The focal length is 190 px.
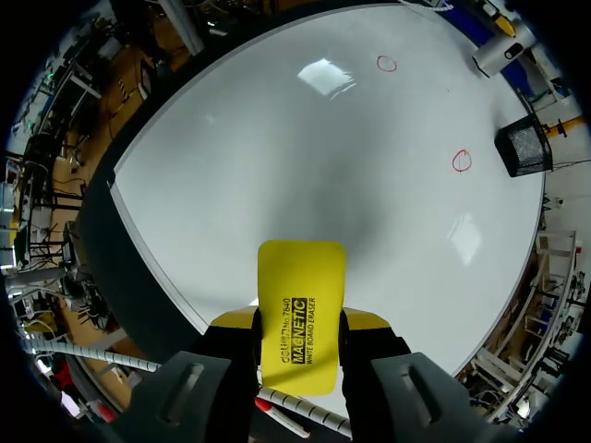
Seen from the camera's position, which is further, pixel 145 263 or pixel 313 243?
pixel 145 263

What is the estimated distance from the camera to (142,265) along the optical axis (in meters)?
0.17

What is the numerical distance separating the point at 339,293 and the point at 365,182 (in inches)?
4.49

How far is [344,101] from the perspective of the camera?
0.561 ft

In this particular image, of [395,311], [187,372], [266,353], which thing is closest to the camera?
[187,372]

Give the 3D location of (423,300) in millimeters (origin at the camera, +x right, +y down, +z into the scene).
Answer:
(133, 80, 169)

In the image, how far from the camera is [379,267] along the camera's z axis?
16.9cm

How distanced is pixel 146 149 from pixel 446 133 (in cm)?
37.3

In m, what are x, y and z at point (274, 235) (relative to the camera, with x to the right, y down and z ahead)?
(-0.022, 0.009, 0.170)

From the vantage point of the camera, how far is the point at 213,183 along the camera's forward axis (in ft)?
0.56

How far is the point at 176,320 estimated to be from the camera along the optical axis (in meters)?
0.17

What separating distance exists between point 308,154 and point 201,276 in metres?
0.15

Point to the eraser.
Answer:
(301,314)

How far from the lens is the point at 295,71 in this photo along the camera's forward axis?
172 mm

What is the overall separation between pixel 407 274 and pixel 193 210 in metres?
0.22

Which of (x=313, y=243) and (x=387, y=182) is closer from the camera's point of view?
(x=313, y=243)

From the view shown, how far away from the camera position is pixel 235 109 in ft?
0.56

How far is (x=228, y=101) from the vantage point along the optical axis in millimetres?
172
